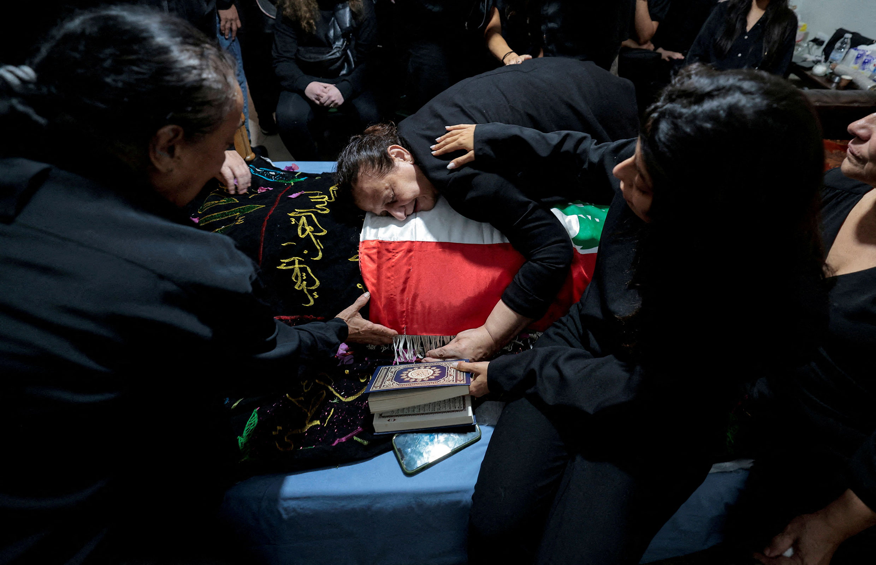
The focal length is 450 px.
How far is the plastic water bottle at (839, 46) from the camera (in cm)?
301.6
